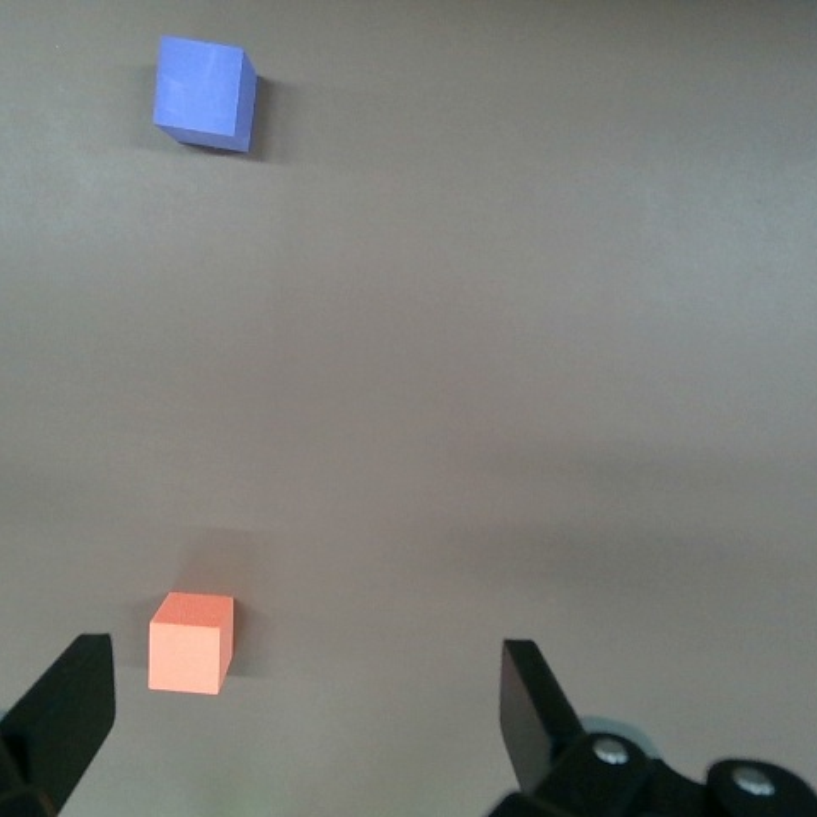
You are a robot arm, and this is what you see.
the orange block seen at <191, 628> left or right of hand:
left
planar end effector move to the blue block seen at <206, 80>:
left 9.2 cm, then up 25.7 cm
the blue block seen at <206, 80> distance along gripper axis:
33.3 cm
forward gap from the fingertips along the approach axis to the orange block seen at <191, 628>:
37.3 cm
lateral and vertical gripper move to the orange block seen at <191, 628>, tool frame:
left 12.5 cm, then down 16.8 cm
